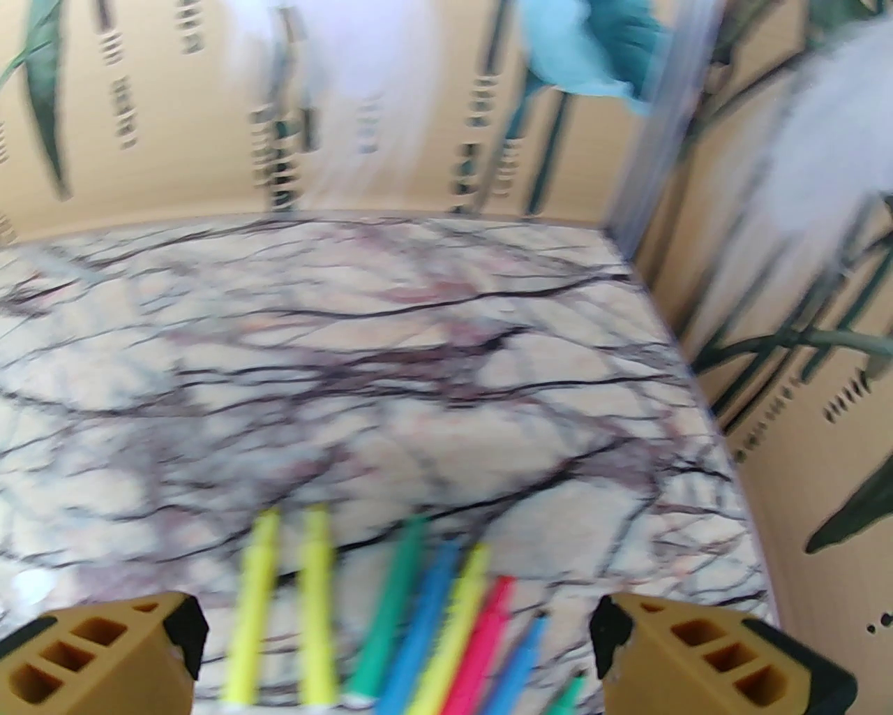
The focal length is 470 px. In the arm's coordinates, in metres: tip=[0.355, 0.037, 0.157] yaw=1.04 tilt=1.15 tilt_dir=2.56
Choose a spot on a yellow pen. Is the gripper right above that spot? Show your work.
Yellow pen: pixel (317, 653)
Spot straight below the gripper: (378, 640)
Offset right in the image ≈ -0.031 m
Offset up in the image ≈ -0.009 m
Image right, in the arm's axes = (cos(yaw), sin(yaw)) = (cos(1.04), sin(1.04)) = (0.506, 0.862)
Image up, in the arm's axes = (-sin(yaw), cos(yaw)) = (-0.862, 0.506)
Move = offset right × image right + offset up × image up = -0.031 × (0.506, 0.862) + (-0.009) × (-0.862, 0.506) = (-0.008, -0.031) m
Target = tip + move = (0.355, 0.037) + (-0.008, -0.031) = (0.347, 0.006) m
Distance to move = √((-0.008)² + (-0.031)²) = 0.032 m
Lined up (within 0.02 m)? 0.032 ≥ 0.02, so no
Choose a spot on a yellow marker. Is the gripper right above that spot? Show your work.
Yellow marker: pixel (466, 599)
Spot straight below the gripper: (378, 640)
Offset right in the image ≈ 0.046 m
Offset up in the image ≈ 0.022 m
Image right, in the arm's axes = (cos(yaw), sin(yaw)) = (cos(1.04), sin(1.04)) = (0.506, 0.862)
Image up, in the arm's axes = (-sin(yaw), cos(yaw)) = (-0.862, 0.506)
Move = offset right × image right + offset up × image up = 0.046 × (0.506, 0.862) + 0.022 × (-0.862, 0.506) = (0.004, 0.051) m
Target = tip + move = (0.355, 0.037) + (0.004, 0.051) = (0.359, 0.088) m
Distance to move = √(0.004² + 0.051²) = 0.051 m
Lined up (within 0.02 m)? 0.051 ≥ 0.02, so no
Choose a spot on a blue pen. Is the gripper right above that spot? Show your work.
Blue pen: pixel (410, 659)
Spot straight below the gripper: (378, 640)
Offset right in the image ≈ 0.016 m
Offset up in the image ≈ -0.011 m
Image right, in the arm's axes = (cos(yaw), sin(yaw)) = (cos(1.04), sin(1.04)) = (0.506, 0.862)
Image up, in the arm's axes = (-sin(yaw), cos(yaw)) = (-0.862, 0.506)
Move = offset right × image right + offset up × image up = 0.016 × (0.506, 0.862) + (-0.011) × (-0.862, 0.506) = (0.018, 0.008) m
Target = tip + move = (0.355, 0.037) + (0.018, 0.008) = (0.373, 0.045) m
Distance to move = √(0.018² + 0.008²) = 0.01970 m
Lined up (within 0.02 m)? 0.01970 < 0.02, so yes
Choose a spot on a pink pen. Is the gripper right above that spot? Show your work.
Pink pen: pixel (463, 696)
Spot straight below the gripper: (378, 640)
Offset right in the image ≈ 0.043 m
Offset up in the image ≈ -0.033 m
Image right, in the arm's axes = (cos(yaw), sin(yaw)) = (cos(1.04), sin(1.04)) = (0.506, 0.862)
Image up, in the arm's axes = (-sin(yaw), cos(yaw)) = (-0.862, 0.506)
Move = offset right × image right + offset up × image up = 0.043 × (0.506, 0.862) + (-0.033) × (-0.862, 0.506) = (0.050, 0.020) m
Target = tip + move = (0.355, 0.037) + (0.050, 0.020) = (0.405, 0.057) m
Distance to move = √(0.050² + 0.020²) = 0.054 m
Lined up (within 0.02 m)? 0.054 ≥ 0.02, so no
